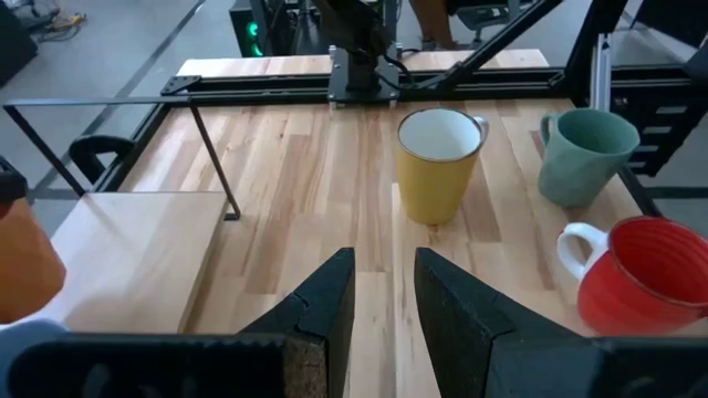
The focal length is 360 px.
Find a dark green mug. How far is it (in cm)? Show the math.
Pixel: (591, 138)
Endpoints: (588, 203), (590, 108)
Size in the image = √((590 − 588)² + (203 − 108)²) = 95 px
Real size ≈ 11.8 cm
Distance = focal length × real size ÷ size in the image = 360 × 11.8 ÷ 95 = 44.7 cm
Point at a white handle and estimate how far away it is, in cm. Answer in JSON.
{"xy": [579, 230], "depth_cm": 33.6}
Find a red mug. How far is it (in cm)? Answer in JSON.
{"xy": [637, 310], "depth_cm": 28.8}
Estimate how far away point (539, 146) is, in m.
0.546
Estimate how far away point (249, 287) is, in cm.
41.2
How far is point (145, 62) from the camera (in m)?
2.818
